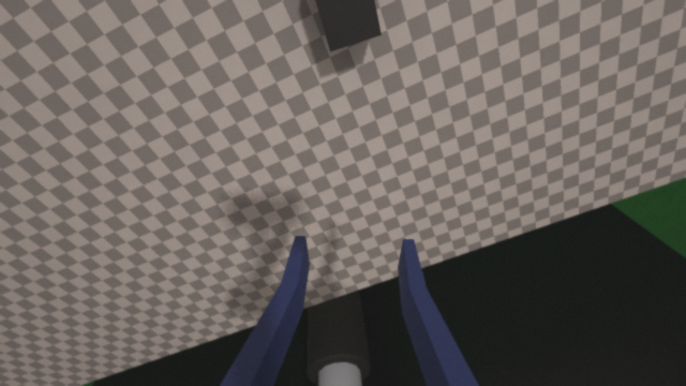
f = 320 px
1. How far is the point at [294, 92] from where the picture was taken? Round it.
Approximately 25 centimeters.
2. Depth estimate for the block at [348, 21], please. Round it.
19 centimeters from the camera.
3. Report the depth value at the point at [174, 260]. Round it.
About 33 centimeters from the camera.
4. Which one is more distant from the lens: the point at [496, 306] or the point at [27, 212]?
The farther one is the point at [496, 306].
5. distance from camera to the point at [58, 117]? Round it.
The camera is 24 centimeters from the point at [58, 117].
6. If you stretched a string from the block at [348, 21] straight to the point at [27, 212], how long would it be? Round it.
33 centimeters
7. Let me know the depth of the point at [287, 147]. Round it.
Depth: 27 centimeters.
